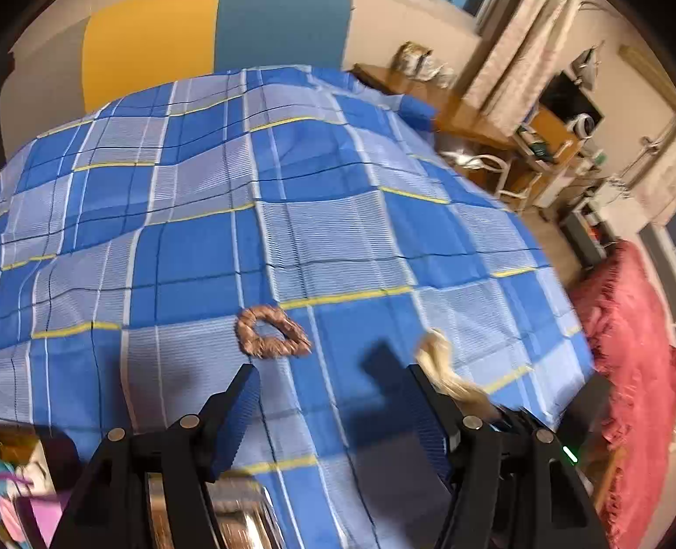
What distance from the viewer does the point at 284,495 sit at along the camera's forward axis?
0.559 feet

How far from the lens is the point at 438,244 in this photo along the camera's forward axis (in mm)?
380

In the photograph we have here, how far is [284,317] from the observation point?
25.3cm

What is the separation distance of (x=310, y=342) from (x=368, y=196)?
22.6cm

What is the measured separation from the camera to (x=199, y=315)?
245 mm

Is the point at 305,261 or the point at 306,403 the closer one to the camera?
the point at 306,403

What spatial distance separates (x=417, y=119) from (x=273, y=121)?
47.9 cm

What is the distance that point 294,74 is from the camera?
514 millimetres

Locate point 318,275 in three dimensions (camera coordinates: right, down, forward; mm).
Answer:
(-22, 1, 305)

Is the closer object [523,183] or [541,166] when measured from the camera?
[541,166]

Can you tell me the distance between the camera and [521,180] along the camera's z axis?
1.50 metres

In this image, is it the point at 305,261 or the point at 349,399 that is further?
the point at 305,261

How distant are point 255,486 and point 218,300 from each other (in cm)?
18.4

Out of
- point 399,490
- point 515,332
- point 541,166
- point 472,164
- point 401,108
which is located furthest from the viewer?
point 541,166

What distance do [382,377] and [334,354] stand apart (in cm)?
5.6

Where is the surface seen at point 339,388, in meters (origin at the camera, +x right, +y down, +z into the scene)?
(0.002, 0.111, 0.246)

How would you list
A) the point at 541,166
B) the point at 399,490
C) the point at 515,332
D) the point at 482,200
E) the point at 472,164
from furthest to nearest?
1. the point at 541,166
2. the point at 472,164
3. the point at 482,200
4. the point at 515,332
5. the point at 399,490

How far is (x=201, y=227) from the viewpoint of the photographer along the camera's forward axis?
30.3cm

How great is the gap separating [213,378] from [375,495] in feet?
0.63

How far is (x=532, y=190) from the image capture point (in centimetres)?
152.2

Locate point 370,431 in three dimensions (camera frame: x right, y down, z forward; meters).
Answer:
(0.033, 0.151, 0.227)

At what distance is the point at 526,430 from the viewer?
0.523 feet

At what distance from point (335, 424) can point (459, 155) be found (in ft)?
3.10
